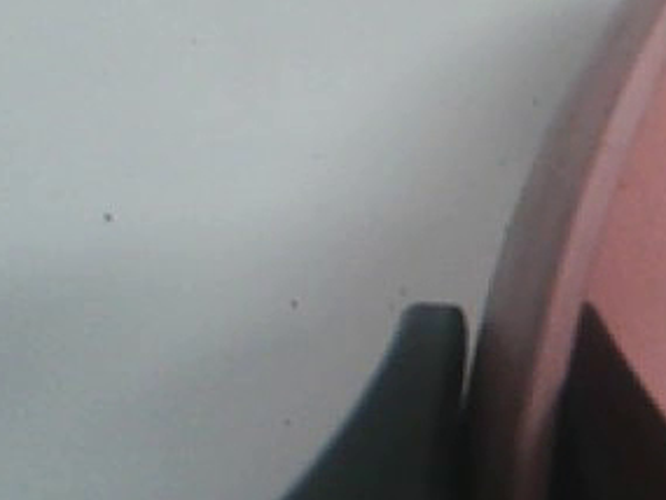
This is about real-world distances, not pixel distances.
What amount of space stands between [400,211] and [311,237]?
0.060ft

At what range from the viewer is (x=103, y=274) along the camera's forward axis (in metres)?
0.220

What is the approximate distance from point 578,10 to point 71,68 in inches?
3.96

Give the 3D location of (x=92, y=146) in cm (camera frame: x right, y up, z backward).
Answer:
(-4.2, 1.9, -21.6)

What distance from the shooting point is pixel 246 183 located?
225 millimetres

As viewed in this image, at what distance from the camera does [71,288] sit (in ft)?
0.715

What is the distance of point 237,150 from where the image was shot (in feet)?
0.731

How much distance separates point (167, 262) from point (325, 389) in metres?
0.039

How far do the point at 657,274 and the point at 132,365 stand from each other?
11.5 centimetres

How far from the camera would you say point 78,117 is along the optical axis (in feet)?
0.704

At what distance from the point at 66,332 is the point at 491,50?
0.095 meters

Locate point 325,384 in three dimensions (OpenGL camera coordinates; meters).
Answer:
(-0.001, -0.025, -0.233)

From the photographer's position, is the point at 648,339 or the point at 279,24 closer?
the point at 648,339

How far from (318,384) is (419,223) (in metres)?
0.036

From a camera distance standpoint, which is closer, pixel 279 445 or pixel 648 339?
pixel 648 339

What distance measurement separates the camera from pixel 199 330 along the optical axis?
0.226 metres

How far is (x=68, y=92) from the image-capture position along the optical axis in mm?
213

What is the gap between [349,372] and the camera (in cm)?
23.5

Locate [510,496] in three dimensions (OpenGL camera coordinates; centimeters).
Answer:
(1.5, -2.0, -9.9)

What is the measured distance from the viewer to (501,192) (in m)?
0.238
